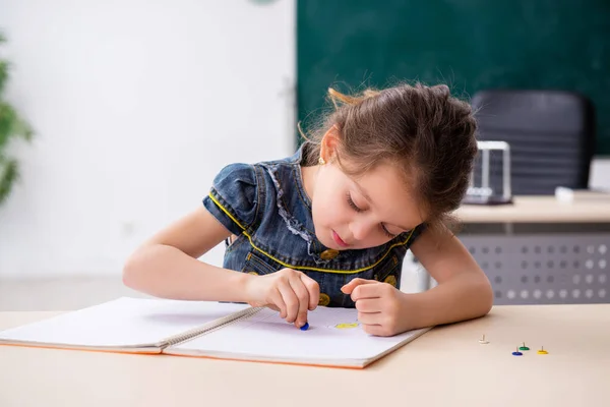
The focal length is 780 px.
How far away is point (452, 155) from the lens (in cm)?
116

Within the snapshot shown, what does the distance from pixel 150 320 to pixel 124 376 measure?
0.25 metres

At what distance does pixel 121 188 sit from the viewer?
484cm

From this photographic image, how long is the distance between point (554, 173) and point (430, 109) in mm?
2612

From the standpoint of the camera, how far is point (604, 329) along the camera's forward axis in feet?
3.73

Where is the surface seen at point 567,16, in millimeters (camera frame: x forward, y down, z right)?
(4340, -1037, 1460)

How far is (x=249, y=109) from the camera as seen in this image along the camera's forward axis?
4.78 metres

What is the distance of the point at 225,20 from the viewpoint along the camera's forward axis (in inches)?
185

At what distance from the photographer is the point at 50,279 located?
4.86 m

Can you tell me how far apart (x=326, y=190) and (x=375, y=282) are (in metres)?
0.16

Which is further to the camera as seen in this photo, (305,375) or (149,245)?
(149,245)

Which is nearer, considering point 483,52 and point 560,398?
point 560,398

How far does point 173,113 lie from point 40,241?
3.80 ft

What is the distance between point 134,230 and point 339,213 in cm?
390

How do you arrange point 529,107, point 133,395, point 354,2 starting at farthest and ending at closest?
point 354,2, point 529,107, point 133,395

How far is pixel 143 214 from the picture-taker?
16.0ft

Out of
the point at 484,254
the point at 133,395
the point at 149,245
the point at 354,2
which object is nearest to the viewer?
the point at 133,395

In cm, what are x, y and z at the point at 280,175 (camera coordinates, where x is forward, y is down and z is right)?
(139, -5, -4)

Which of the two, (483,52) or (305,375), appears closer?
(305,375)

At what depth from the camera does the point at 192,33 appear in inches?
185

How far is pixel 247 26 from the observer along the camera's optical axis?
471cm

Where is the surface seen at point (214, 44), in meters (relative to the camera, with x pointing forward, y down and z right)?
(4.71, -0.96, -0.55)

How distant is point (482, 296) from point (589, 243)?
1.58 m
